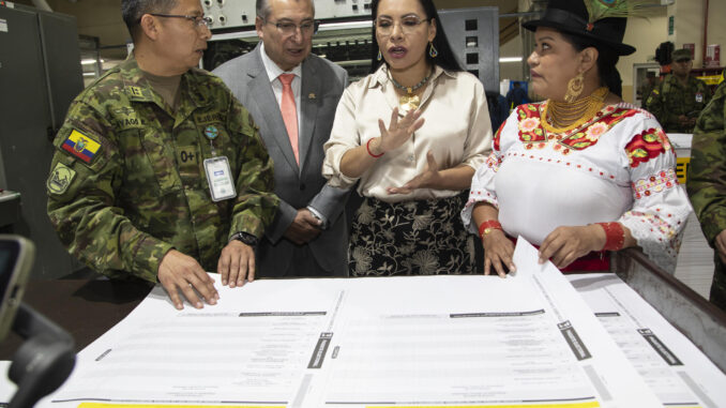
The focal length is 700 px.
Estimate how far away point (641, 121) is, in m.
1.43
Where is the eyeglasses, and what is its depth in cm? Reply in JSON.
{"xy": [192, 18], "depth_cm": 154.6}
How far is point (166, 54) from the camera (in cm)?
153.9
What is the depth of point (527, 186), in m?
1.48
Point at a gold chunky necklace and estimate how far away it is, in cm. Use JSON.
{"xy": [572, 111], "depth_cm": 152.6}
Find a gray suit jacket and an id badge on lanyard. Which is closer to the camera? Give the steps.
Gray suit jacket: pixel (286, 165), depth ≈ 203.8 cm
Id badge on lanyard: pixel (218, 171), depth ≈ 157.1 cm
Comparison: 157.1 < 203.8
Closer: id badge on lanyard
